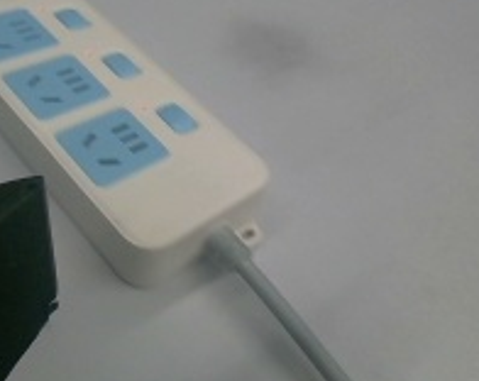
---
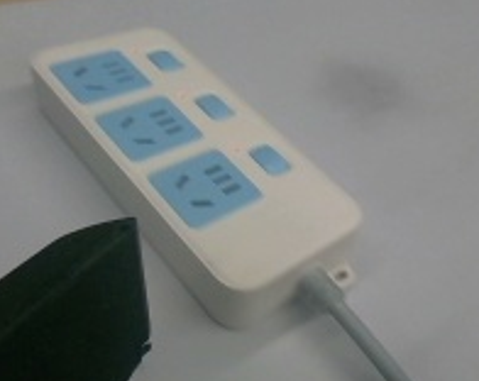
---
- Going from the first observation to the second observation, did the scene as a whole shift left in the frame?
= no
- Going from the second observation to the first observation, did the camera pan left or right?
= right
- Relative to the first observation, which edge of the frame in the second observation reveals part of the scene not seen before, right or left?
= left
